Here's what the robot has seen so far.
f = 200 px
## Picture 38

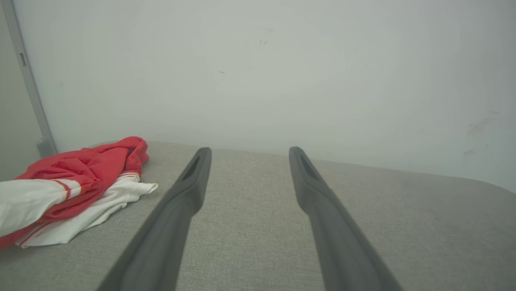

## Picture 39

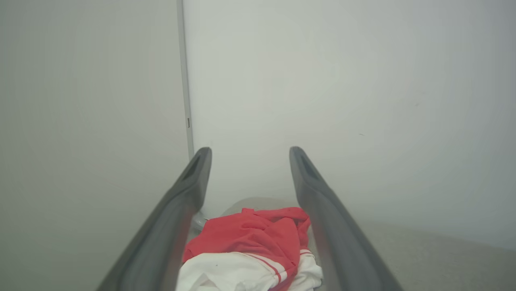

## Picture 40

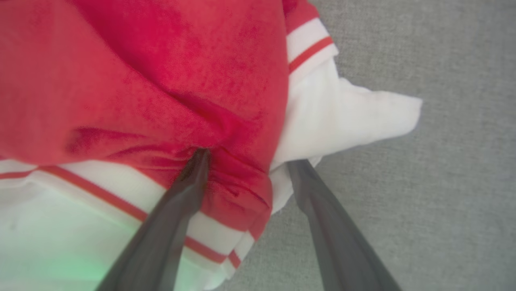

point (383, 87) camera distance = 0.098 meters
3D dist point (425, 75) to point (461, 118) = 0.029 meters
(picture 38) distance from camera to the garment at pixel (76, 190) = 0.234 meters
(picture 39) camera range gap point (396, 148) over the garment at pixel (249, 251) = 0.225 meters
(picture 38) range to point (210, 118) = 0.625 meters
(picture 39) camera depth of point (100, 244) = 0.513 meters
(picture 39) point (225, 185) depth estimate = 0.802 meters
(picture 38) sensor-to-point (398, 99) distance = 0.582 meters
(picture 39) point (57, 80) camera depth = 0.400 meters
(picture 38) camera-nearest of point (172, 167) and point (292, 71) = Point (172, 167)
